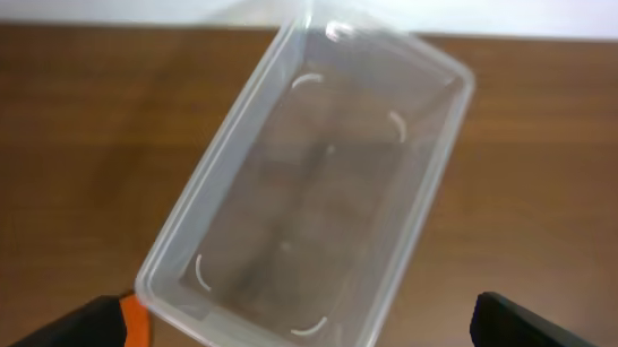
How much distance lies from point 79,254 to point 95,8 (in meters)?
0.27

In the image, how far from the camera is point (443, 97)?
455 millimetres

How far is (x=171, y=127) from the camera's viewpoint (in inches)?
15.80

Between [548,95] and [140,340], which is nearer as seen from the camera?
[140,340]

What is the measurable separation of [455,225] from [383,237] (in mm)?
87

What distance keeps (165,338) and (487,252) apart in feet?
1.16

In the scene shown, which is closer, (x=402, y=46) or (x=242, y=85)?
(x=242, y=85)

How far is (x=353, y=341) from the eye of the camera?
36.9 cm

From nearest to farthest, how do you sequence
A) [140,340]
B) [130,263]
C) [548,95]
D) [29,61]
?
[140,340]
[130,263]
[29,61]
[548,95]

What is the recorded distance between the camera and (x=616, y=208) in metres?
0.45

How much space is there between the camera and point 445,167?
431 millimetres

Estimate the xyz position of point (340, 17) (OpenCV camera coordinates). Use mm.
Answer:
(37, -188, 448)

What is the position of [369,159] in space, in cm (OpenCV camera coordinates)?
(6.9, -1.5, 42.1)

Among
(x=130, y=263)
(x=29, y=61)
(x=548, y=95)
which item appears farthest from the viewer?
(x=548, y=95)

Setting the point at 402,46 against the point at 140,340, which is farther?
the point at 402,46

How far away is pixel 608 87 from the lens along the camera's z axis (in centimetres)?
49.1

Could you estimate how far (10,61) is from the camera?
0.40 metres

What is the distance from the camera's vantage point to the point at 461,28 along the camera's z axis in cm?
47.8

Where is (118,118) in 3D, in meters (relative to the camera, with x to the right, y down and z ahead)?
(-0.208, -0.060, 0.396)

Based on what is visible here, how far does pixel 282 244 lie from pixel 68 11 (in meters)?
0.35

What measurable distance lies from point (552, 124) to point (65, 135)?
572 mm

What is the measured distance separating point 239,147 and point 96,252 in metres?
0.18

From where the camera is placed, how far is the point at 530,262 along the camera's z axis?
1.362 ft
